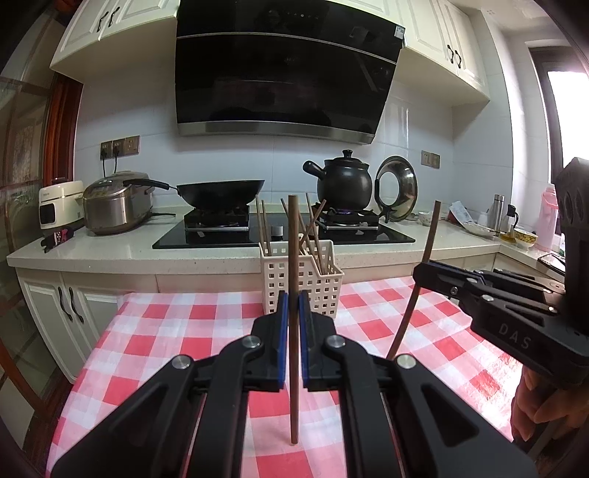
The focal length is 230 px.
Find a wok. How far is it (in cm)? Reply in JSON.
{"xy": [221, 191], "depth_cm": 63.0}
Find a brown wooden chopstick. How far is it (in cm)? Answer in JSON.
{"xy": [293, 257], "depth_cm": 13.6}
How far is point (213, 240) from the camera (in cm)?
59.6
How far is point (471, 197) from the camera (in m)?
1.099
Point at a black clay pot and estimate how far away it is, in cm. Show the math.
Pixel: (344, 180)
Endpoints: (333, 158), (348, 211)
Size in pixels = √((348 - 333)² + (211 - 158)²) = 55 px
Actual size ≈ 19.4 cm
Distance from the camera = focal length × actual size / size in pixels = 230 × 19.4 / 55 = 81.1 cm
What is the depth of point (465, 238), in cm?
78.9
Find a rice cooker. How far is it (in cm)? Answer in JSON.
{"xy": [114, 202], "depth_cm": 59.1}
